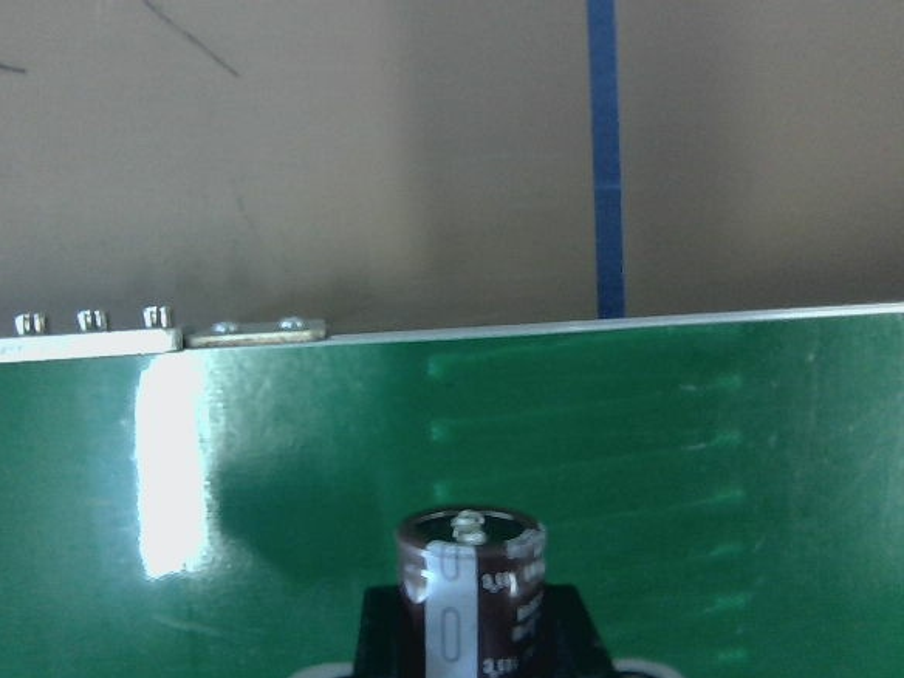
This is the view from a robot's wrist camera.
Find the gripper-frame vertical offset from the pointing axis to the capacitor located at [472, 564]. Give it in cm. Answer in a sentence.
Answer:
The capacitor is 2.5 centimeters up.
